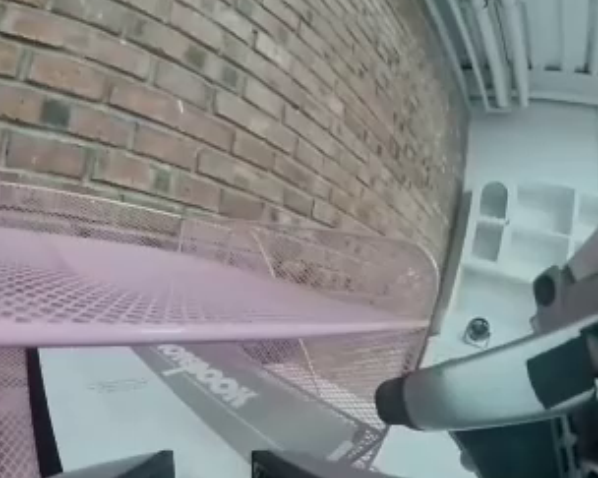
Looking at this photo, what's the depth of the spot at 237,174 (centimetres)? 57.9 cm
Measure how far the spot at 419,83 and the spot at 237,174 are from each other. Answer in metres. 1.219 m
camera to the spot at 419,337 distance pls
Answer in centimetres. 17.8 cm
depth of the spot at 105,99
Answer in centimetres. 36.3 cm
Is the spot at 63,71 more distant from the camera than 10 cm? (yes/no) Yes
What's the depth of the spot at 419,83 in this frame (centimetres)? 138.7 cm
